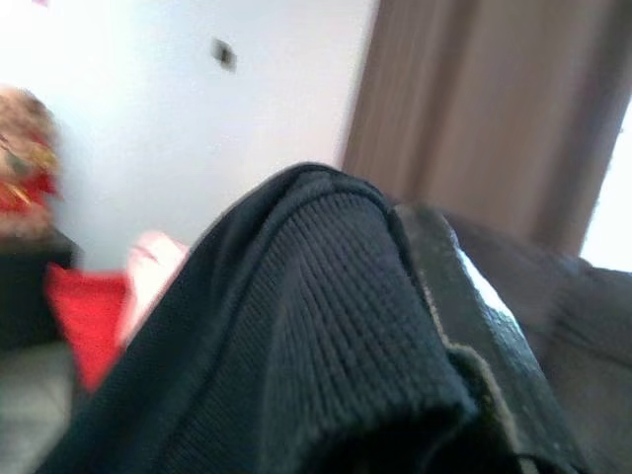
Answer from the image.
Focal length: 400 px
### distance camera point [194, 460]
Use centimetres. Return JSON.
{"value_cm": 7}

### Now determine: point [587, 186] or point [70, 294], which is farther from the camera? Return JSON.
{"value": "point [587, 186]"}

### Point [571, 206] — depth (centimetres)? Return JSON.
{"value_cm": 103}

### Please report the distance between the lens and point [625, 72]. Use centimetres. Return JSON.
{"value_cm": 97}

